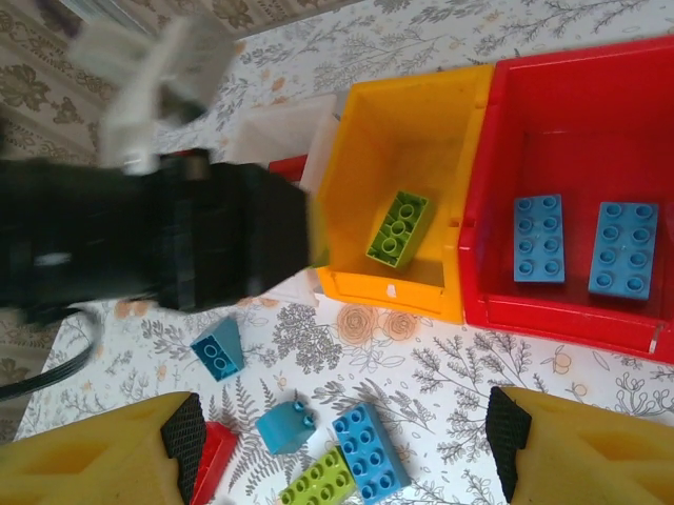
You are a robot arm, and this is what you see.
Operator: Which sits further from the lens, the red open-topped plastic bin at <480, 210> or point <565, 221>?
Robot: point <565, 221>
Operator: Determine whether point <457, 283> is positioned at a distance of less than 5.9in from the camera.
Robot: no
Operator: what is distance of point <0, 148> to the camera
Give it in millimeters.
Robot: around 595mm
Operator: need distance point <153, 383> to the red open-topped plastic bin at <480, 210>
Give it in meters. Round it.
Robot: around 0.41m
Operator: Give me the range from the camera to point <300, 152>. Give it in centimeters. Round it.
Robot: around 44cm
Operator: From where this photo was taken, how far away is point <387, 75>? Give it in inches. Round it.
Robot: around 17in
